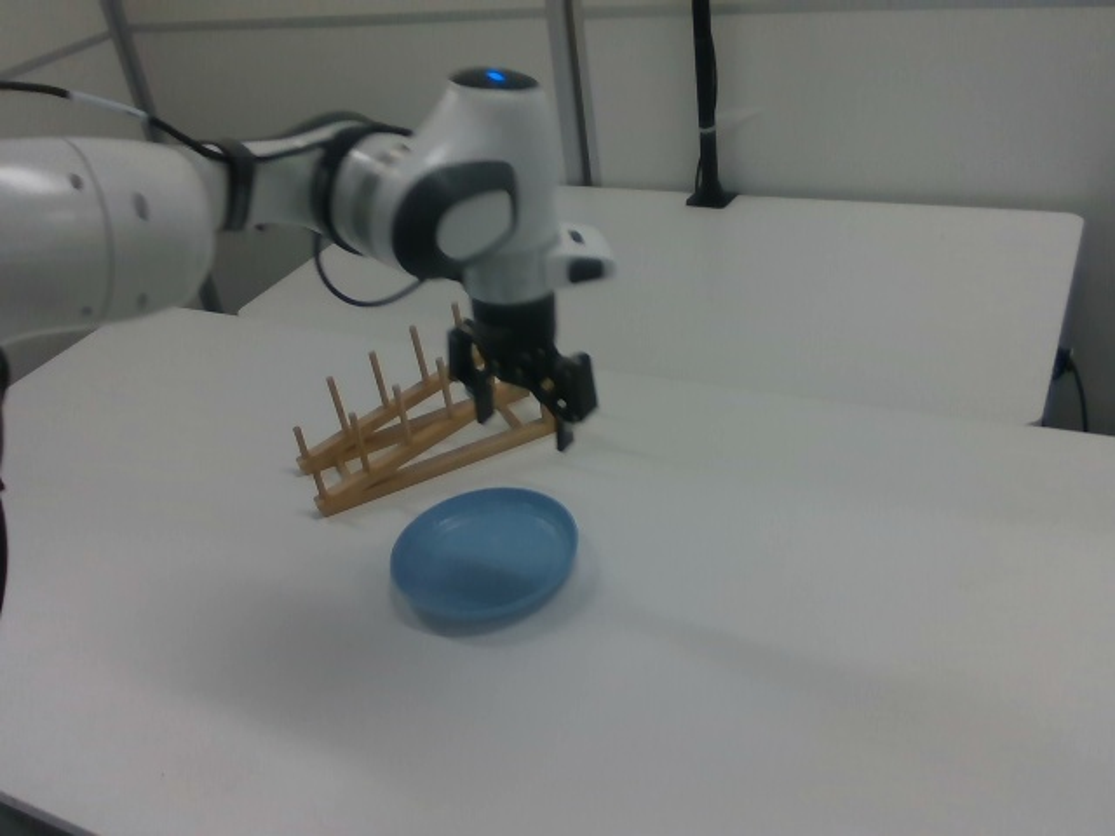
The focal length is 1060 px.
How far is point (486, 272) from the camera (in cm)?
85.6
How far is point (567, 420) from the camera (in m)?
0.950
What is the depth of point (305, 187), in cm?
80.1
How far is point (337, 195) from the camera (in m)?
0.781
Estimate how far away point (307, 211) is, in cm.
81.3
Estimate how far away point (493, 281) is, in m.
0.859
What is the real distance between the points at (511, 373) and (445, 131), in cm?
25.7
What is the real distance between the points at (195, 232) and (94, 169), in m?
0.064
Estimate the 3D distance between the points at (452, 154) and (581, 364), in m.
0.234
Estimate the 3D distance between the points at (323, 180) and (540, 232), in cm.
17.4
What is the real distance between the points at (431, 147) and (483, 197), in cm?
5.1
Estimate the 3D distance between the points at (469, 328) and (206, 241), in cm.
36.7
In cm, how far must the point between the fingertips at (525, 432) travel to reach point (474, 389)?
6.4
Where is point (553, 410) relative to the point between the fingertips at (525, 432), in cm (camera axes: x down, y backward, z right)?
-2.1, 5.8, 2.7
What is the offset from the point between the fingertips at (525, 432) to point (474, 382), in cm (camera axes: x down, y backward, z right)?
-4.8, 1.9, -4.7
